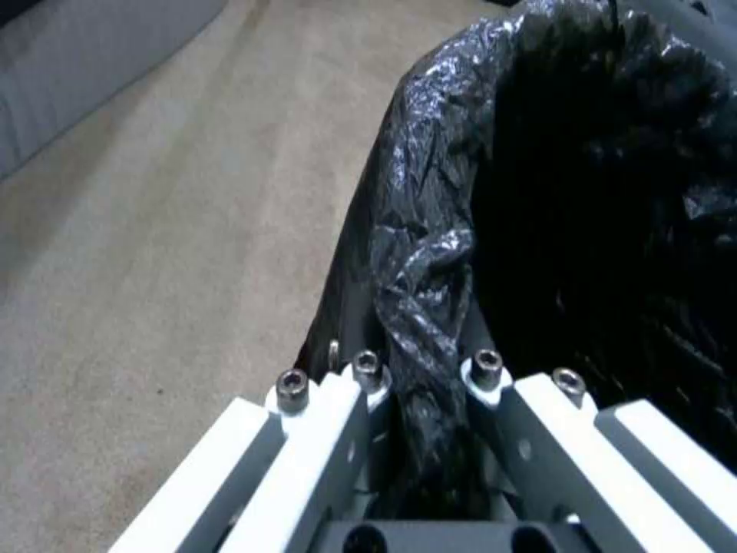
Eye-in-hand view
> Give me the range from the camera to the crinkly black bag near (414, 254). (Unit: millimetres)
101 mm
> From where this photo was taken, how far away is the spot at (649, 65) (millimetres)?
158 mm
> Give the depth of the spot at (350, 150) relative to the camera. (Unit: millimetres)
862 mm
> What's the length of the vector from the spot at (118, 31) to the crinkly black bag near (414, 254) (millimetres)?
942 mm
> depth of the spot at (38, 177)
(Unit: millimetres)
642 mm
